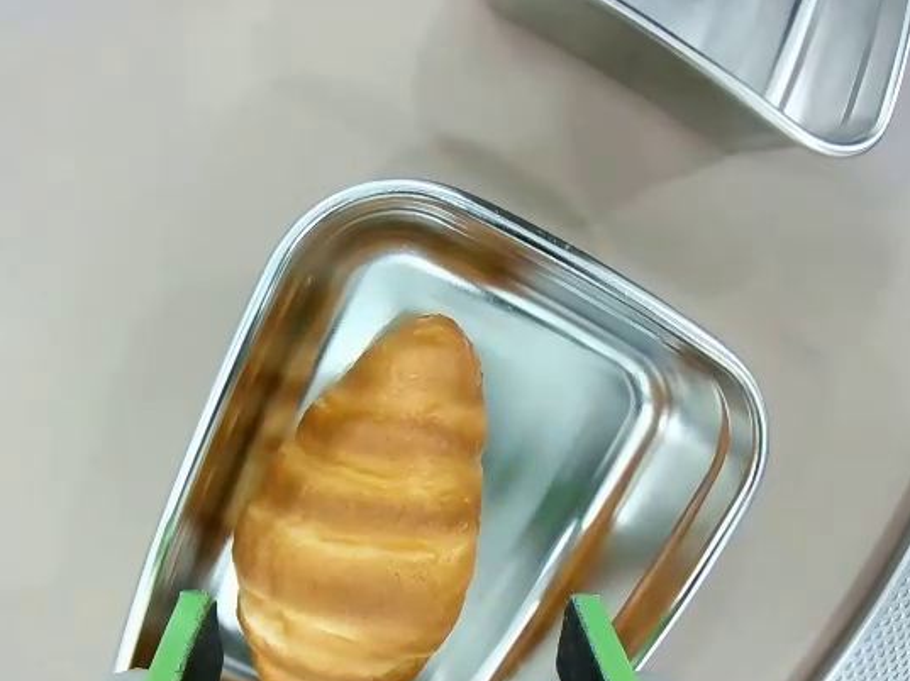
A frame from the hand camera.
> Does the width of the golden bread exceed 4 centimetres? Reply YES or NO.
YES
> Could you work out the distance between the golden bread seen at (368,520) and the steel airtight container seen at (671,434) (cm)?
9.0
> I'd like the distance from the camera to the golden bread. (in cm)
15.3
